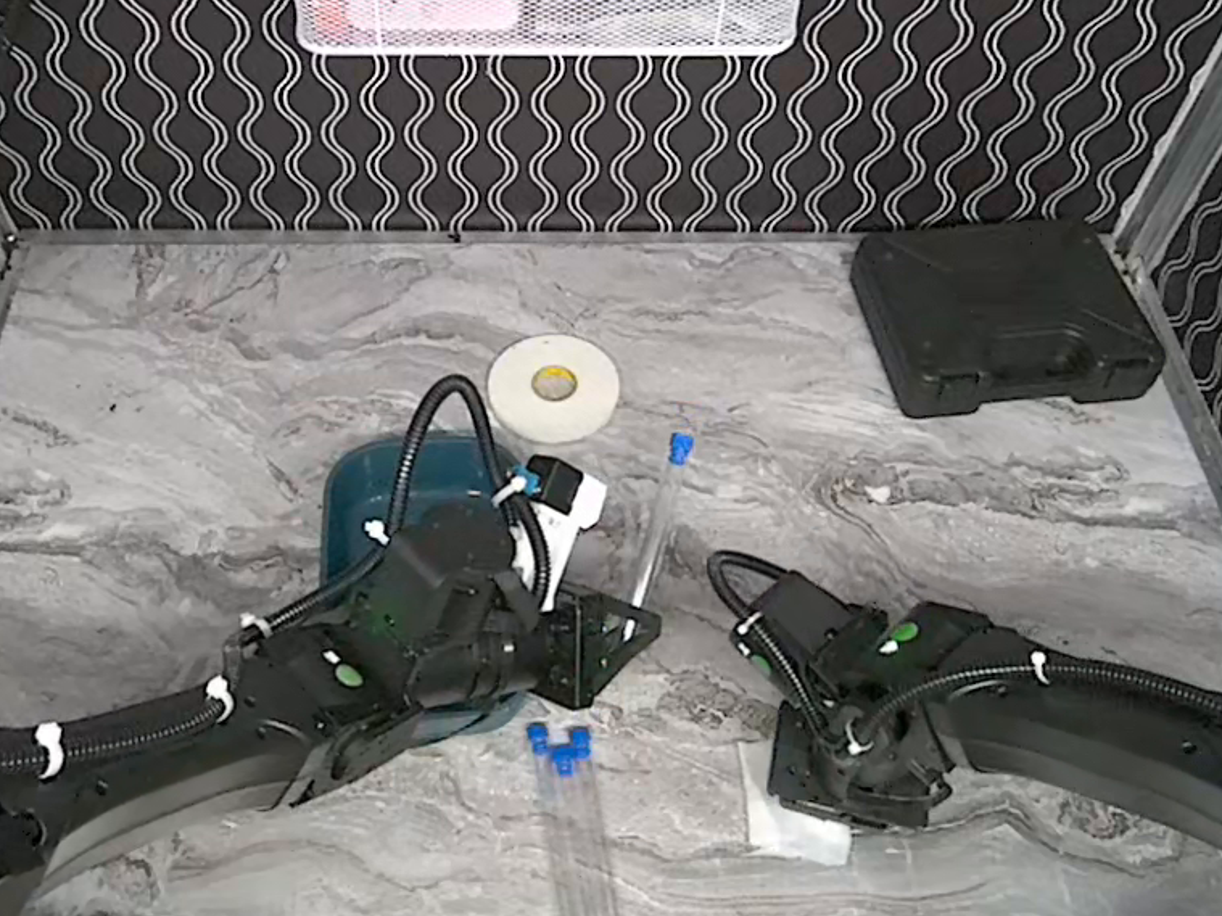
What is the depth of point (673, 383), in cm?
111.4
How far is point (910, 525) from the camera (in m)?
1.027
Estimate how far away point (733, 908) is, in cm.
83.4
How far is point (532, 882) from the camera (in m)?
0.843
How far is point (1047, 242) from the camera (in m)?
1.149
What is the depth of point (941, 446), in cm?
107.8
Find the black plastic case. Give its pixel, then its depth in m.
(968, 314), 1.098 m
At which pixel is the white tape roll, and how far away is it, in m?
(554, 388), 1.109 m
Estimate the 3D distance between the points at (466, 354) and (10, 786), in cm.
71.2
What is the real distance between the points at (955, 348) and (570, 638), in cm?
54.0
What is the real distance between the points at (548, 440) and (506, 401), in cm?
5.4
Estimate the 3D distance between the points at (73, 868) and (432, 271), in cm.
78.4
